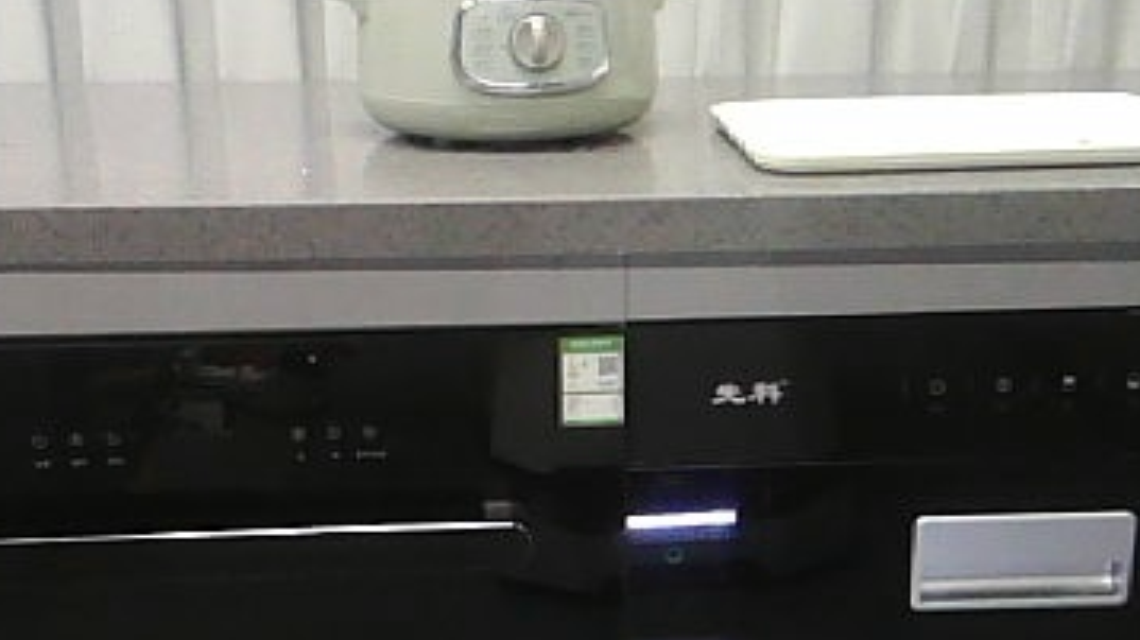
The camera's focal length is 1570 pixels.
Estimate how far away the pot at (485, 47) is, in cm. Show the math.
Real size ≈ 23.0 cm
Edges: (361, 47), (654, 47)
Size in pixels = 654 - 361 = 293 px
Depth = focal length * real size / size in pixels = 1570 * 23.0 / 293 = 123.2 cm
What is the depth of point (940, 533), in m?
1.160
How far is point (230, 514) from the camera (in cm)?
111.4
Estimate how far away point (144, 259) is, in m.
1.048
